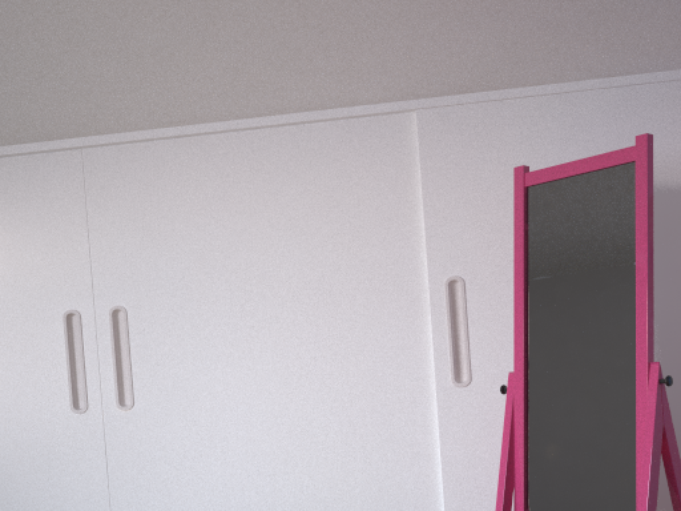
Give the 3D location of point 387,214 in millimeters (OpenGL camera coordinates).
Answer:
(151, 126, -3798)

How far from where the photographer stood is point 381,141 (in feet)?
12.5

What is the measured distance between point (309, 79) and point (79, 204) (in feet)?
3.07

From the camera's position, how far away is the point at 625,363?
10.1 ft

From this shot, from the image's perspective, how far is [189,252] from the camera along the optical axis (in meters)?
3.93

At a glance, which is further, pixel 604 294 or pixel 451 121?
pixel 451 121

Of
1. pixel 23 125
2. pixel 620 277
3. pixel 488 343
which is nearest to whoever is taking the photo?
pixel 620 277

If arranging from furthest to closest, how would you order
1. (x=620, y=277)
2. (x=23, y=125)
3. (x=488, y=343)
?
(x=23, y=125) > (x=488, y=343) > (x=620, y=277)

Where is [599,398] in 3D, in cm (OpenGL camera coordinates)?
(70, -38, -313)

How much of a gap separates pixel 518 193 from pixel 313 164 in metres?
0.73

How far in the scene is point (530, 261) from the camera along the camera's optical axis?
134 inches

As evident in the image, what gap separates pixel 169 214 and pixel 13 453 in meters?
0.97

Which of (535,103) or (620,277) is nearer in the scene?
(620,277)

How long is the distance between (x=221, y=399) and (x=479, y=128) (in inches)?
47.3

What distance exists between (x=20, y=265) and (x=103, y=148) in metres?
0.48

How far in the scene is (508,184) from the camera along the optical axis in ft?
12.1

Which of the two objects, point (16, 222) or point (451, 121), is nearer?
point (451, 121)

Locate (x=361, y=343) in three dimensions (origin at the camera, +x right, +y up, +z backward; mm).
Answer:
(66, -283, -3780)

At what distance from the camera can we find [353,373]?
3.78 meters

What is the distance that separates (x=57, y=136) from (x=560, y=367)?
1.84 meters

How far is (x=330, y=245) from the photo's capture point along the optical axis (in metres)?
3.83

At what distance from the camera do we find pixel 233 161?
3922 mm

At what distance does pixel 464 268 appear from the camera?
371cm
